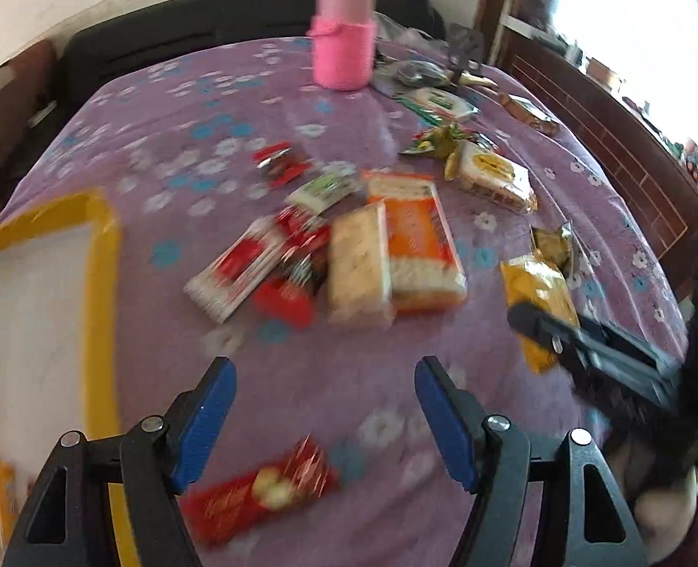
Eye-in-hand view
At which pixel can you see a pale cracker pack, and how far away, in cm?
column 358, row 262, 19 centimeters

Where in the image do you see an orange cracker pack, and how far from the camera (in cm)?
column 416, row 242, 21 centimeters

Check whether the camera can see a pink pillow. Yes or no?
No.

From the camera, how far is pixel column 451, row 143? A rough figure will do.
27 centimeters.

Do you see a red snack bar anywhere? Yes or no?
Yes.

